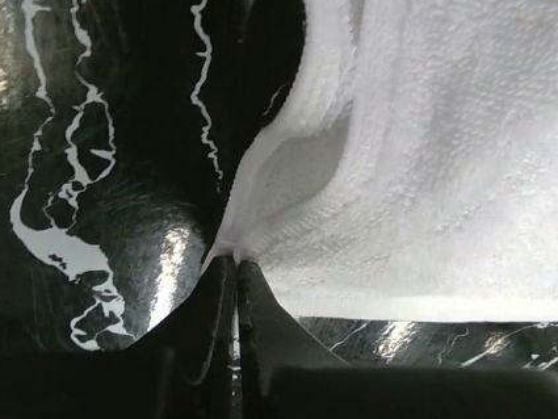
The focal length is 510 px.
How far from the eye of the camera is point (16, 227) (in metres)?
0.130

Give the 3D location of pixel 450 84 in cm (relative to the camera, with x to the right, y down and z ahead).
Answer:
(4.2, -3.0, 12.7)

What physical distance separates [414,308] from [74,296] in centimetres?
11.4

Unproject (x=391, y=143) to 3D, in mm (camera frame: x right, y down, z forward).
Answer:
(29, -17, 134)

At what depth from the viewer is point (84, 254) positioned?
0.461ft

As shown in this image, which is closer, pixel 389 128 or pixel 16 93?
pixel 16 93

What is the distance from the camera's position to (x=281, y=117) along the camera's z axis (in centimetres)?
12.6

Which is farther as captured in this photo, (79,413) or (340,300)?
(340,300)

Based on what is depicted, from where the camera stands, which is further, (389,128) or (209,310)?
(389,128)

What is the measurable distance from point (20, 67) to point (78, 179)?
31 mm

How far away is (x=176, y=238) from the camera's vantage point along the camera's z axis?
0.145m

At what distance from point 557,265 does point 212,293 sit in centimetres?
12.9

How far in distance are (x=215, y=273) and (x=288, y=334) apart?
3.9 cm

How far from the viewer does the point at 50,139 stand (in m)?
0.116

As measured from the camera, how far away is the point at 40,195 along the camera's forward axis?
0.411ft

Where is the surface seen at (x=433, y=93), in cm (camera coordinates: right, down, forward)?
(3.8, -2.8, 12.8)

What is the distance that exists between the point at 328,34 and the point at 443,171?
5.3 cm

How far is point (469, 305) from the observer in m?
0.187

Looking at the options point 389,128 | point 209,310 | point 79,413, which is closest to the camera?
point 79,413

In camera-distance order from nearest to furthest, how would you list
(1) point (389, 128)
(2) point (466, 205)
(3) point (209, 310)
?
(3) point (209, 310)
(1) point (389, 128)
(2) point (466, 205)

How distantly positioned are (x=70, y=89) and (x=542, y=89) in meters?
0.115

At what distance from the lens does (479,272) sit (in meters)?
0.174

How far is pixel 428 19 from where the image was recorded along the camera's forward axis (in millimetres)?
116
